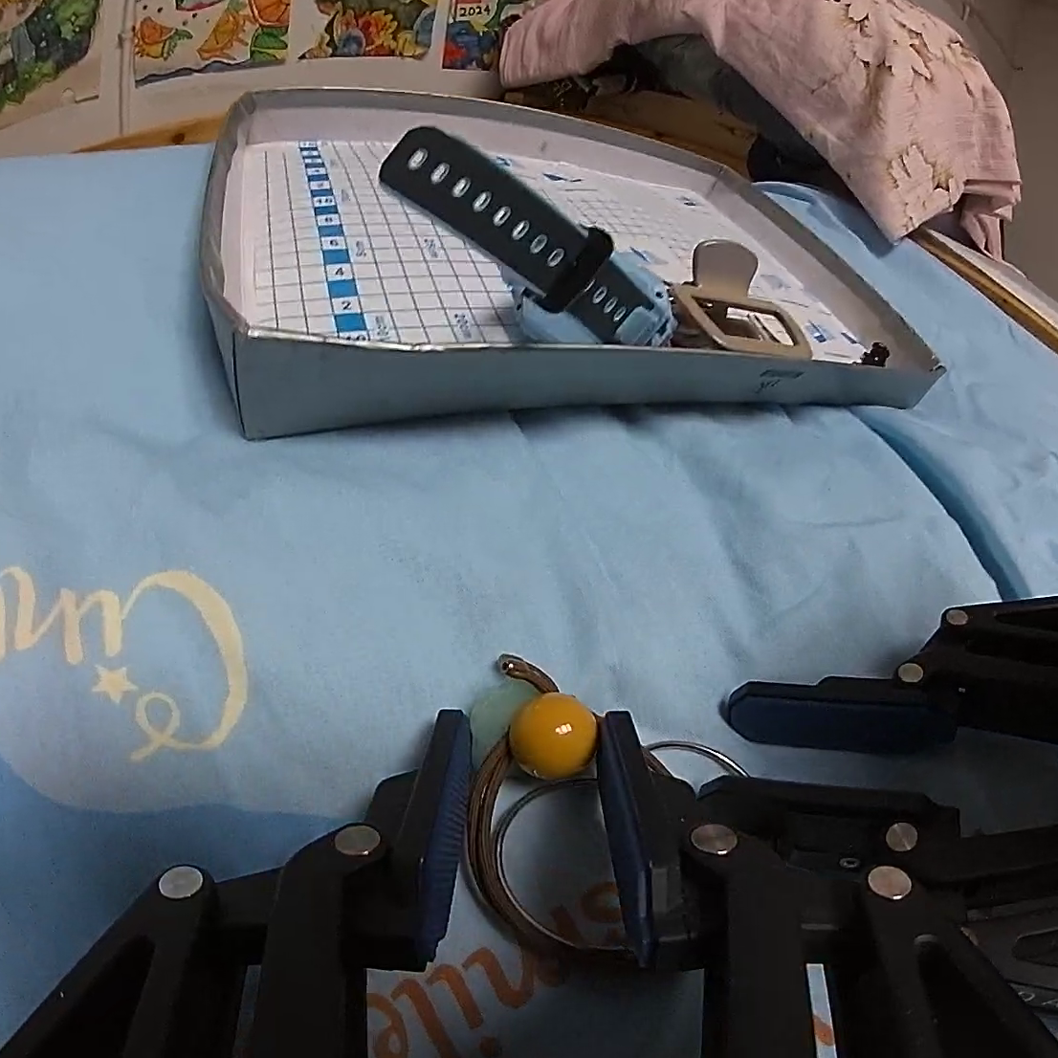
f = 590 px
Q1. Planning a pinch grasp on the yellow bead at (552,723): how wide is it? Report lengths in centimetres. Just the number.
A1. 1.6

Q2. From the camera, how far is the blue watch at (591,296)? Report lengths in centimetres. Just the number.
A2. 13.4

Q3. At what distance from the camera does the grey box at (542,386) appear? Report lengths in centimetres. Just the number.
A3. 16.1

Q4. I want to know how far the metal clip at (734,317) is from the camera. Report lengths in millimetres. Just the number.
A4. 201

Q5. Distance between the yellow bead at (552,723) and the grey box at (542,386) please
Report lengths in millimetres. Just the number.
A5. 99

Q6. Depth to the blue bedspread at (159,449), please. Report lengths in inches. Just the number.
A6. 4.8

